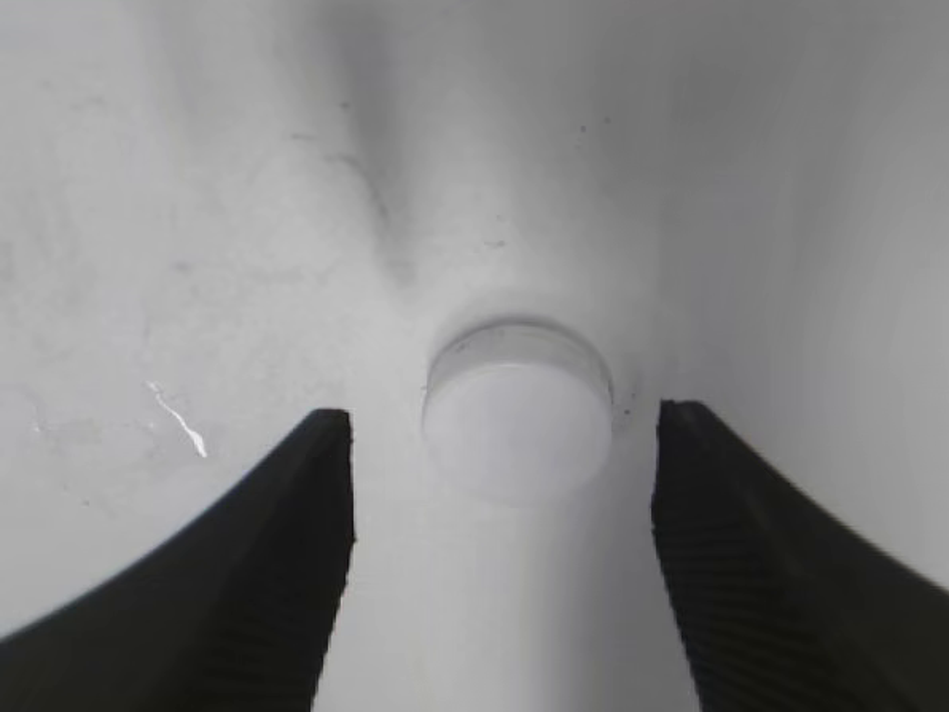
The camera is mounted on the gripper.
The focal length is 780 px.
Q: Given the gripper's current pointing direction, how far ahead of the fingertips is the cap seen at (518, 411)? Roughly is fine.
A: Approximately 3 cm
